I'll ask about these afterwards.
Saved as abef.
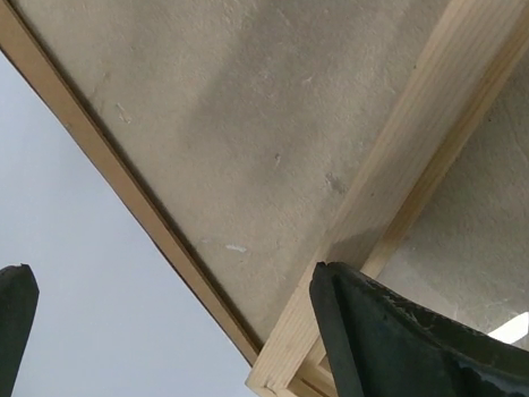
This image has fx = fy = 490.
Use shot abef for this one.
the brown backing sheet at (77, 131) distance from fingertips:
100 mm
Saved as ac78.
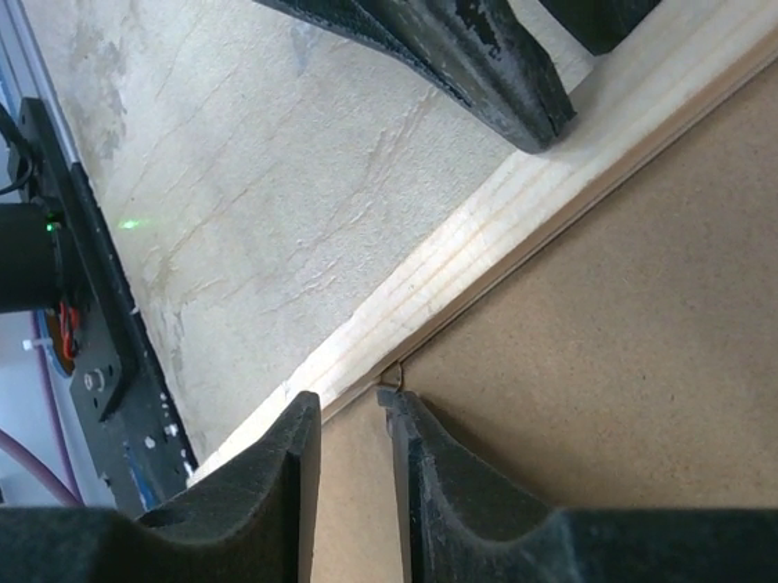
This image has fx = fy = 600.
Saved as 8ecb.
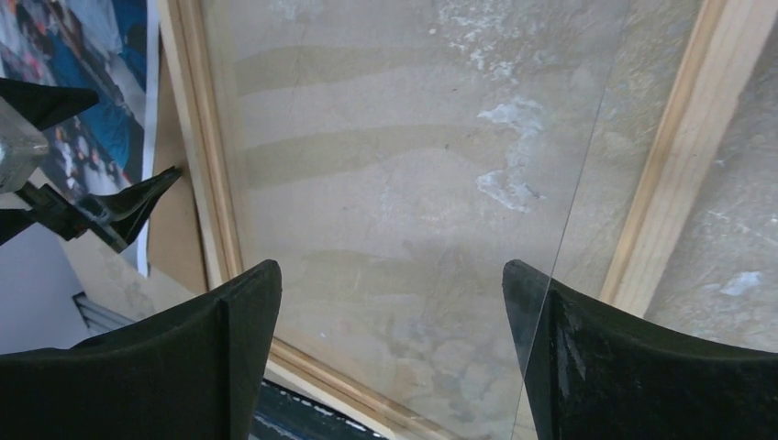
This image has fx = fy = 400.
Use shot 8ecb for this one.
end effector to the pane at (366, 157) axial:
113 mm
